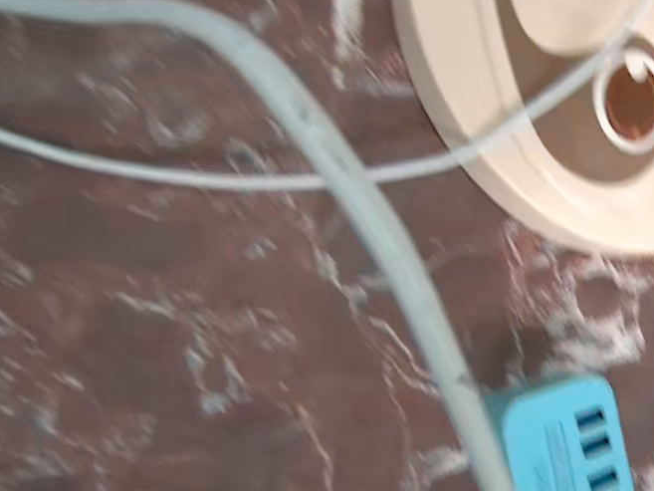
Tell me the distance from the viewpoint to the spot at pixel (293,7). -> 26.8 cm
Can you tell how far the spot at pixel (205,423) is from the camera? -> 24.5 cm
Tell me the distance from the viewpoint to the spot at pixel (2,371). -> 23.8 cm
